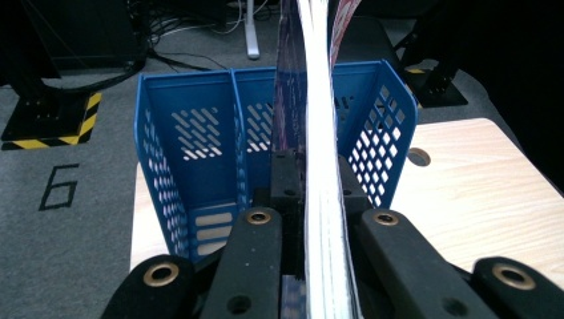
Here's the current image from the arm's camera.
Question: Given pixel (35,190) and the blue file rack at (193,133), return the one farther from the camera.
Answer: Pixel (35,190) lies farther out.

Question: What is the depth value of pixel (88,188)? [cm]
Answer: Estimated at 116.6 centimeters.

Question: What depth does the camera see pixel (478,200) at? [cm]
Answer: Its depth is about 55.0 centimeters.

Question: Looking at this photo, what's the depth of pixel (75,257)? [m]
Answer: Estimated at 1.006 meters.

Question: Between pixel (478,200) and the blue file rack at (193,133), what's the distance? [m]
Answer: Estimated: 0.536 meters.

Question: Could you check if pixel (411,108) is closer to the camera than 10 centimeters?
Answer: No.

